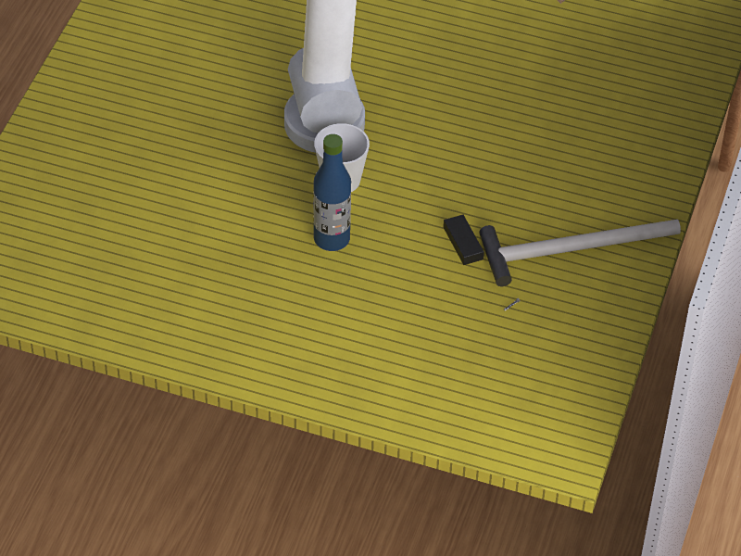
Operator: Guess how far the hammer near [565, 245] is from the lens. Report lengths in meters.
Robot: About 3.91 m
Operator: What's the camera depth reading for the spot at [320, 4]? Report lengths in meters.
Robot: About 3.84 m
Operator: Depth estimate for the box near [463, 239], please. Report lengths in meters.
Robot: About 3.92 m
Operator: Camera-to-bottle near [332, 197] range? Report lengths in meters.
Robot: About 3.83 m
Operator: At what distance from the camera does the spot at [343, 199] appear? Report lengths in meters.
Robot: About 3.84 m
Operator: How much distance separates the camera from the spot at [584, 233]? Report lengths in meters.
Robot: About 3.96 m
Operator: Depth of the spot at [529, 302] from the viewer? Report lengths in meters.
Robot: About 3.86 m
